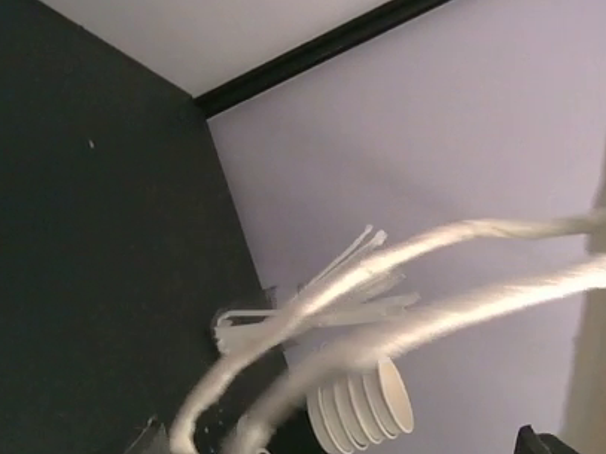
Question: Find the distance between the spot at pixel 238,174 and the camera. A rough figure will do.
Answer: 96 centimetres

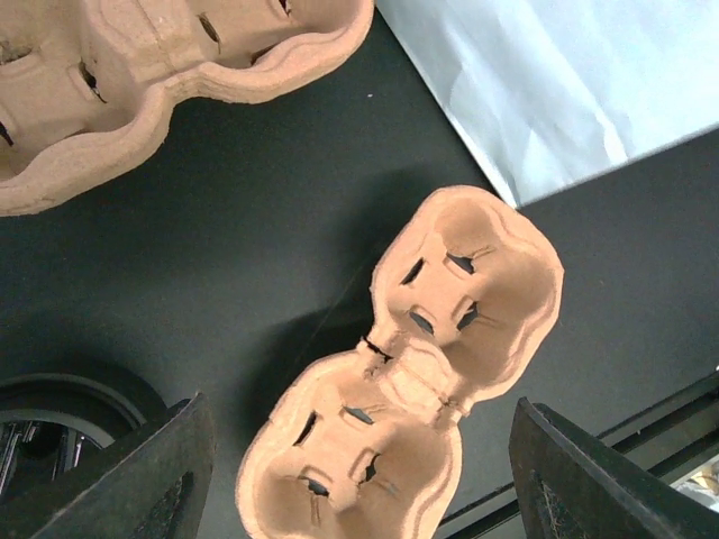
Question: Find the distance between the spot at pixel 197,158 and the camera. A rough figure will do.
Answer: 24 centimetres

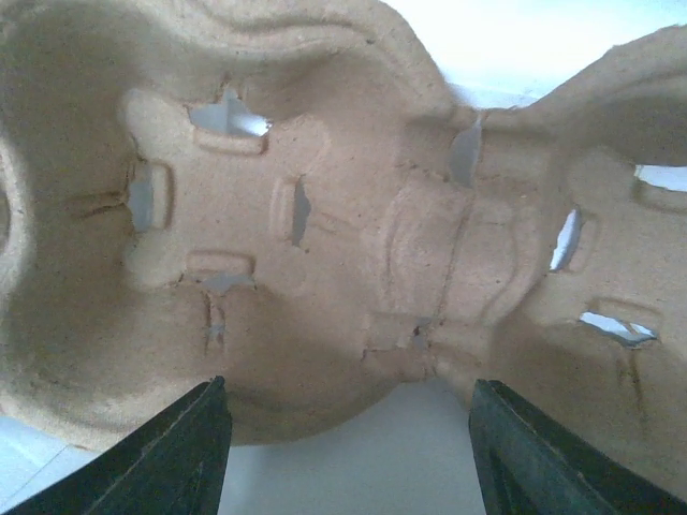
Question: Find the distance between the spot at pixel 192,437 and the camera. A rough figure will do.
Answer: 8 centimetres

